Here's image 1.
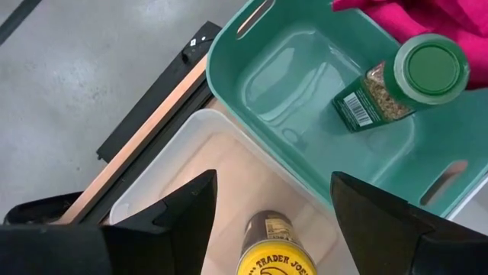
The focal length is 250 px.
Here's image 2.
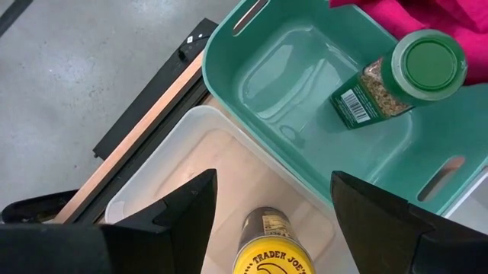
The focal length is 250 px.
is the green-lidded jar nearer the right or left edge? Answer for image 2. right
